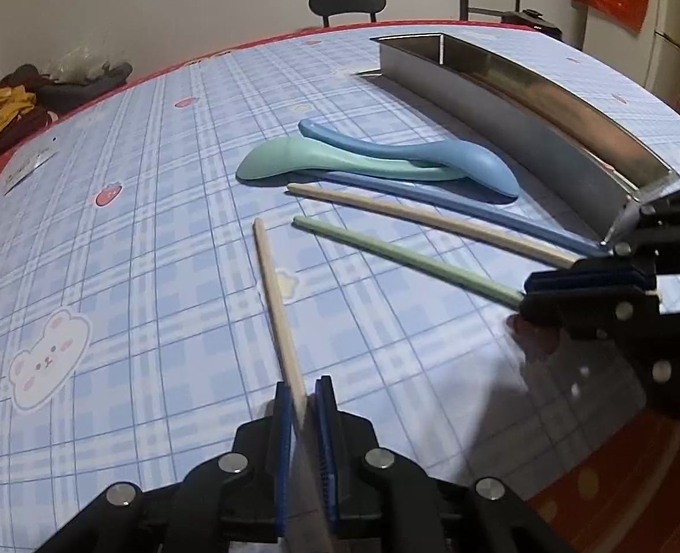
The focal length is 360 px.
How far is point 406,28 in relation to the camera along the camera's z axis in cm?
48.8

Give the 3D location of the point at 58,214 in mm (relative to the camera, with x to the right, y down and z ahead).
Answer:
(-229, -58, 225)

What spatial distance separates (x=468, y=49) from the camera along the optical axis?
0.977 ft

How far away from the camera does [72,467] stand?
0.105m

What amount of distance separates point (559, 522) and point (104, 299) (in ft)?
0.775

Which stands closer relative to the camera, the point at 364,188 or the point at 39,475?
the point at 39,475

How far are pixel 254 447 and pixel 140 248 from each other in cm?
15.4

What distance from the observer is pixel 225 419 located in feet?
0.402

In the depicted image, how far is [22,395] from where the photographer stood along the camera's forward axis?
125mm

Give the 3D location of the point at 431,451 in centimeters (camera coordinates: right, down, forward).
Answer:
(3.4, 6.0, 11.2)

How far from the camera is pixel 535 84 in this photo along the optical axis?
0.247 meters

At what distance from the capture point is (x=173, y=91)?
14.39 inches

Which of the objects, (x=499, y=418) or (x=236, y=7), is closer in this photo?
(x=499, y=418)

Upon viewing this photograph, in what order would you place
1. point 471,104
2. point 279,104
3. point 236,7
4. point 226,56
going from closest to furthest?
point 471,104
point 279,104
point 226,56
point 236,7

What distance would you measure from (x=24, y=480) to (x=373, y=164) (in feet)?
0.843

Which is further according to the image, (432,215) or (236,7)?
(236,7)

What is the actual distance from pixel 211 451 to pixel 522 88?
1.159ft

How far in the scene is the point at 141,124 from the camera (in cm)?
30.9

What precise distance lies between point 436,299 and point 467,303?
14 mm

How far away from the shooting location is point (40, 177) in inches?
11.06

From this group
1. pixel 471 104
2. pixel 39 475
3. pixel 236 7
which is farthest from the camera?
pixel 236 7

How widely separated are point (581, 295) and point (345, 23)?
134.3 cm

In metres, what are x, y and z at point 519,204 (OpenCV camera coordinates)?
(0.107, -0.044, 0.192)
